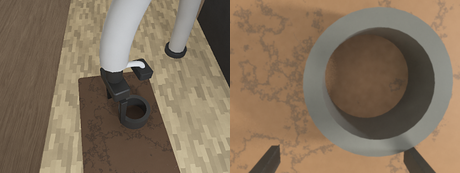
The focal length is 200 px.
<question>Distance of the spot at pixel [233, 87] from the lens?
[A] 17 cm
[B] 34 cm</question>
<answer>A</answer>
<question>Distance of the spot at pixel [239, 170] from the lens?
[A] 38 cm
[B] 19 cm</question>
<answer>B</answer>
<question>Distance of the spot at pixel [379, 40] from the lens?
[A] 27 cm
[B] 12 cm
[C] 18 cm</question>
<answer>C</answer>
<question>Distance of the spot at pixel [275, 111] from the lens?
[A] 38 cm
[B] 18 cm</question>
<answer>B</answer>
